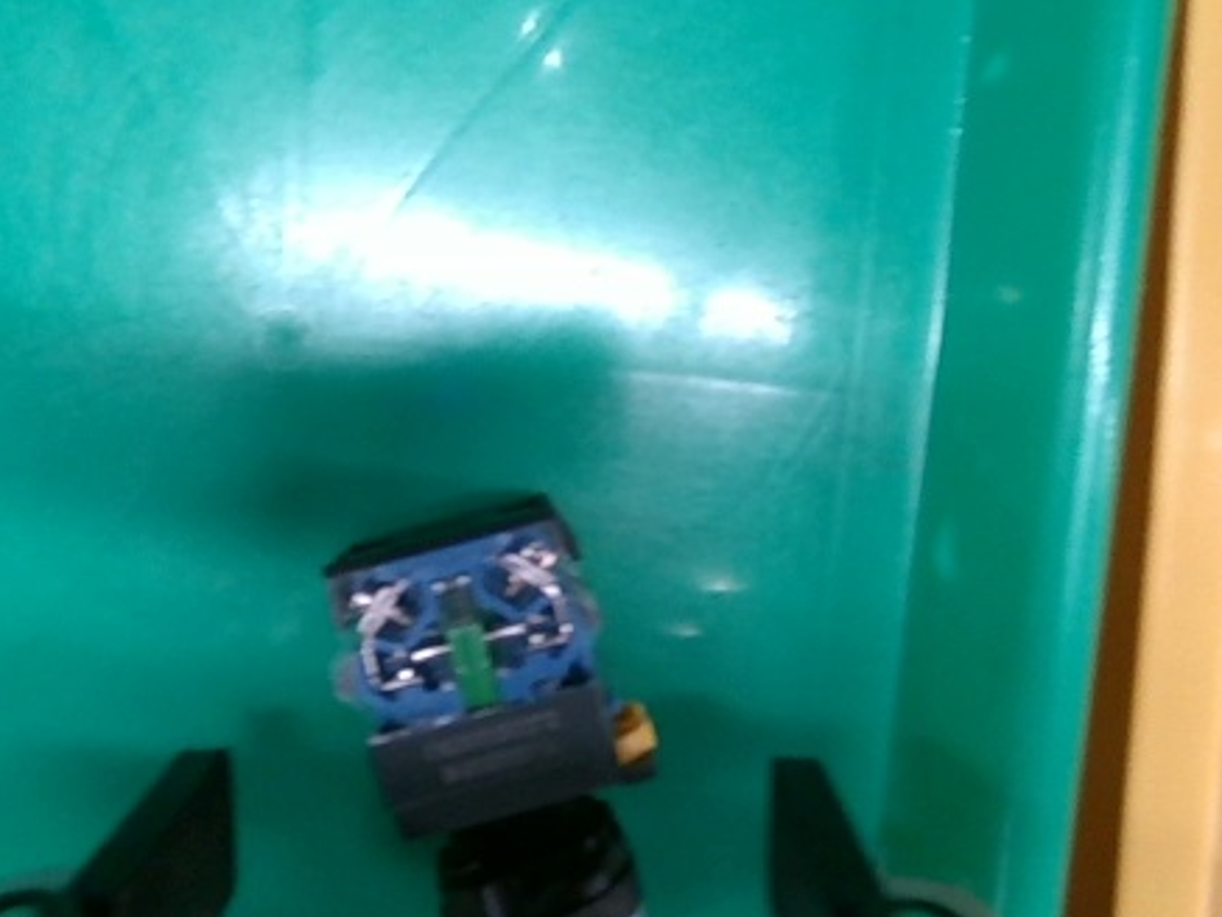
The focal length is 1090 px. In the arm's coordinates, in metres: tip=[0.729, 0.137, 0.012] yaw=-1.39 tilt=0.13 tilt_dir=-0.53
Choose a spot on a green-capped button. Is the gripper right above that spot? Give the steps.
Green-capped button: pixel (490, 750)
Going straight down, the gripper lands at: (509, 797)
Gap right in the image ≈ -0.003 m
Gap up in the image ≈ 0.012 m
Image right, in the arm's axes = (cos(yaw), sin(yaw)) = (cos(-1.39), sin(-1.39)) = (0.180, -0.984)
Image up, in the arm's axes = (-sin(yaw), cos(yaw)) = (0.984, 0.180)
Move = gap right · image right + gap up · image up = -0.003 · (0.180, -0.984) + 0.012 · (0.984, 0.180) = (0.011, 0.005) m
New position = tip + move = (0.729, 0.137) + (0.011, 0.005) = (0.740, 0.142) m
Length of the move = √(0.011² + 0.005²) = 0.012 m
Lined up (within 0.02 m)? 0.012 < 0.02, so yes
